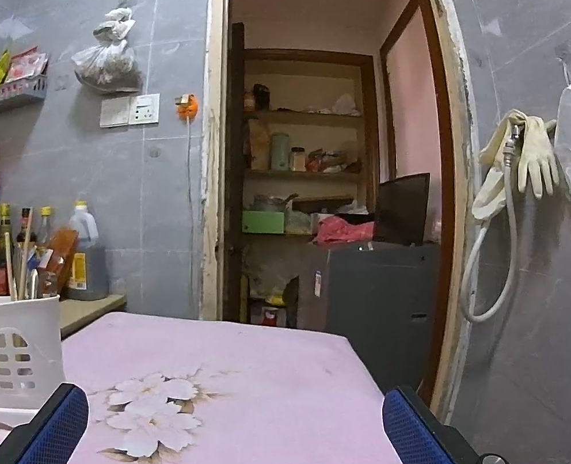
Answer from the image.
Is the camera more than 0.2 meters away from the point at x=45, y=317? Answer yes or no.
Yes
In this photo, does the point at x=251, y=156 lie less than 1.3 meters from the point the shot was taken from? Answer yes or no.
No
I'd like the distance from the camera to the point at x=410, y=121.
Estimated at 1.683 meters.
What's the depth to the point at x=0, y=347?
It's roughly 0.225 meters from the lens.
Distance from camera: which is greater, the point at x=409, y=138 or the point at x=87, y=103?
My answer is the point at x=409, y=138.
